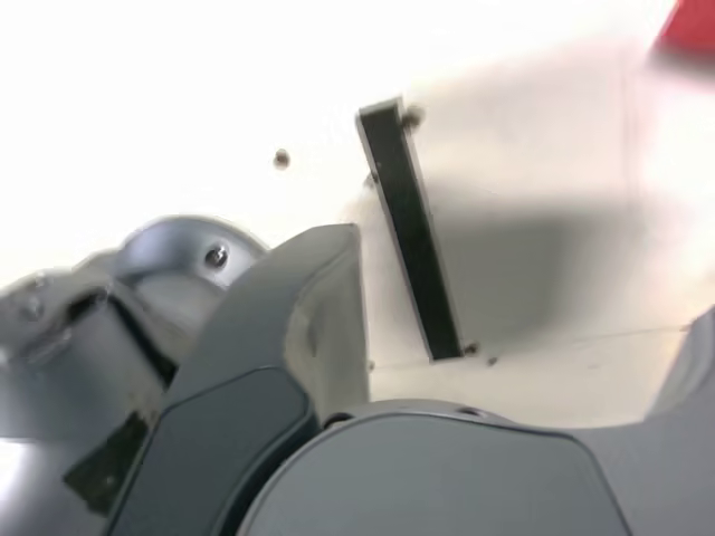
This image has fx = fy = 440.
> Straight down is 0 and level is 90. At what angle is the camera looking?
Approximately 31°.
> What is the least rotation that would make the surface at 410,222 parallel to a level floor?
Approximately 0°.
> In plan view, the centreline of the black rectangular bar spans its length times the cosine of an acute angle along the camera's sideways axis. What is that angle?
Approximately 72°.
